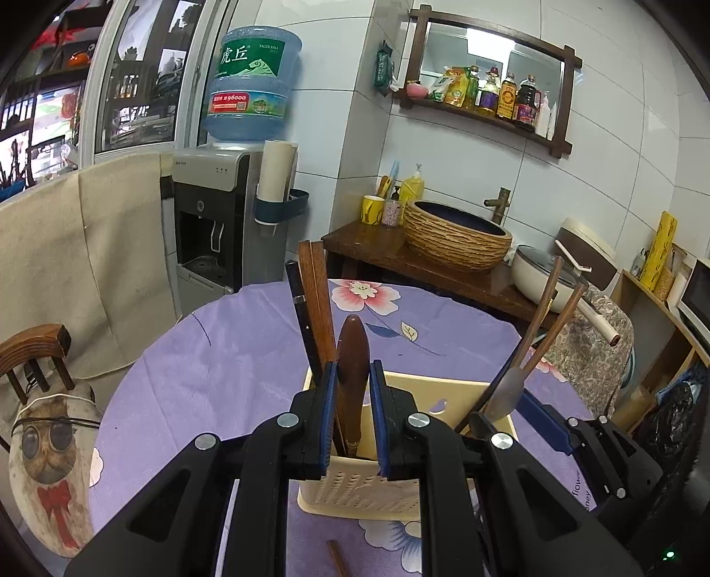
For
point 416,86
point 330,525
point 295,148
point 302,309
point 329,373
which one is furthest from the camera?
point 416,86

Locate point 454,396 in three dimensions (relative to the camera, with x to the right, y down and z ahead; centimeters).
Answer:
(7.5, 7.4, 18.7)

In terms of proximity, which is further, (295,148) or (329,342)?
(295,148)

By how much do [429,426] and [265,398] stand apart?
0.913 feet

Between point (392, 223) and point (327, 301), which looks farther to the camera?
point (392, 223)

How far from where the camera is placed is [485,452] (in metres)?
0.065

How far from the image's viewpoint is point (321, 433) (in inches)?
3.03

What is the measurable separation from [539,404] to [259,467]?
16.2cm

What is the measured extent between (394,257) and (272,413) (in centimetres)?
60.3

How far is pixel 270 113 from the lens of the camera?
2.051 feet

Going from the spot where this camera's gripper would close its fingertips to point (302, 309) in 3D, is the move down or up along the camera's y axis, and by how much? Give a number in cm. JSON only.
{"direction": "up", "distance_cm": 2.9}

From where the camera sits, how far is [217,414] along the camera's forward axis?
26.8cm

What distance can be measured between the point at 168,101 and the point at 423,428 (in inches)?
42.61

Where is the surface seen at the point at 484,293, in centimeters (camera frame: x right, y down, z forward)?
(36.6, -1.6, 70.4)

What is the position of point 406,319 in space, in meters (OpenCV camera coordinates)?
(0.100, 0.039, 0.515)

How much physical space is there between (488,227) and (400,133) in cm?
54.3

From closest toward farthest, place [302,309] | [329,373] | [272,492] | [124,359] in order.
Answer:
[272,492]
[329,373]
[302,309]
[124,359]

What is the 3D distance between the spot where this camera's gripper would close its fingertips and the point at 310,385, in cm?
5.0

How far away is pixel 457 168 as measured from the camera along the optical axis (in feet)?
3.217

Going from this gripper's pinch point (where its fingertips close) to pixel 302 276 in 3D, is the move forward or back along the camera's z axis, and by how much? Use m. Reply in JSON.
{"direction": "forward", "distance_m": 0.019}

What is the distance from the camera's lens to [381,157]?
1.074 metres

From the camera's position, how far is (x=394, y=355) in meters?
0.420

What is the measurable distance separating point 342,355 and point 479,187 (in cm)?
111.8

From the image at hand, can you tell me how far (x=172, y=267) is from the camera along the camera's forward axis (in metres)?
0.843

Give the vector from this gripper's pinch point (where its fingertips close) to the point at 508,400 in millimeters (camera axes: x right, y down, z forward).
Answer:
(101, 31, 18)

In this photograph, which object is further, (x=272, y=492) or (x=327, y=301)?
(x=327, y=301)

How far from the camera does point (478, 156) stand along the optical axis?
926 mm
